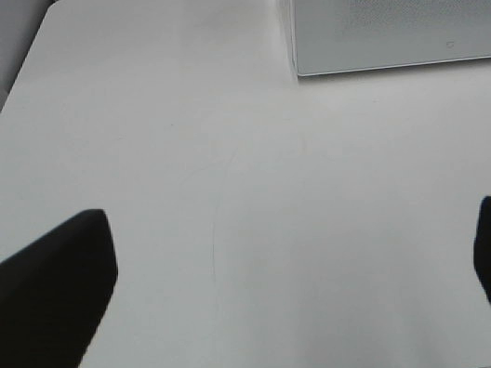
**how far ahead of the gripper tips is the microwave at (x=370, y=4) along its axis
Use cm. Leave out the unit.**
38.1

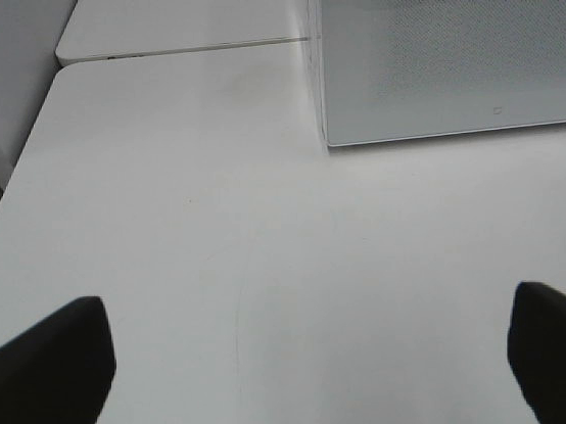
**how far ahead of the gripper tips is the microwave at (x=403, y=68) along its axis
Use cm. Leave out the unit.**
38.0

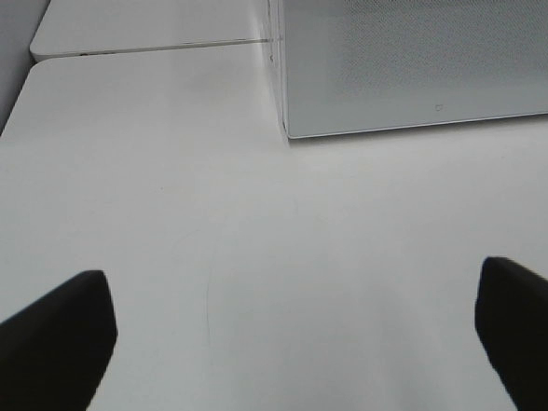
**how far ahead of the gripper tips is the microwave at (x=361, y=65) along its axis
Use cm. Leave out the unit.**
38.5

